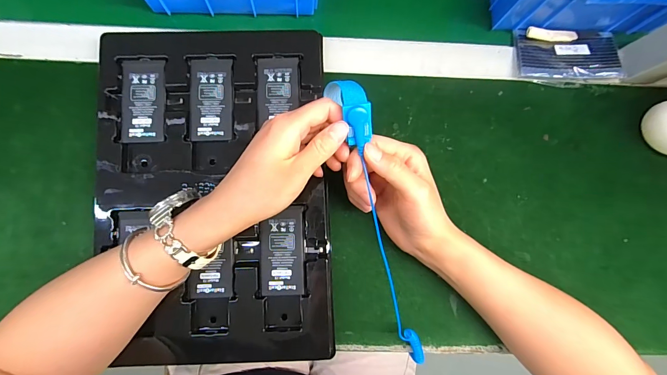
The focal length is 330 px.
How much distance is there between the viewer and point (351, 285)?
353 millimetres

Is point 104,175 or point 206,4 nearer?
point 104,175

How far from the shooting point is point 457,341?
0.35 meters

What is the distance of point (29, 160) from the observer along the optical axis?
0.34 m

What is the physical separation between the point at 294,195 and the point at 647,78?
411 millimetres

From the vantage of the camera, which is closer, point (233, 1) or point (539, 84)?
point (233, 1)

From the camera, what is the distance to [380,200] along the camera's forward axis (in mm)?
336

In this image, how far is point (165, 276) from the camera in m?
0.27

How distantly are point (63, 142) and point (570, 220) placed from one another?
56.9 cm

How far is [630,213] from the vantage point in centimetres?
38.7

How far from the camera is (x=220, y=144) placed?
337 millimetres

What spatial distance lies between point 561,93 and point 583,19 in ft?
0.30

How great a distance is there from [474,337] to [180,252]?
304 mm

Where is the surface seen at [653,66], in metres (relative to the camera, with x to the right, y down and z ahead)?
(0.330, -0.125, 0.350)

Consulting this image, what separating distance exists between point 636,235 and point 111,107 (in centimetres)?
58.7

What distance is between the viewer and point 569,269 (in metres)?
0.37

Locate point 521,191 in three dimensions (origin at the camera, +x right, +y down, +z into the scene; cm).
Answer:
(21.0, 0.4, 37.6)

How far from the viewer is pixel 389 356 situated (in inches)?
18.46

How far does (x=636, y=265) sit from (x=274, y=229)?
0.40 m

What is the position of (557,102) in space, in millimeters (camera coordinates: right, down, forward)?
(257, -98, 389)
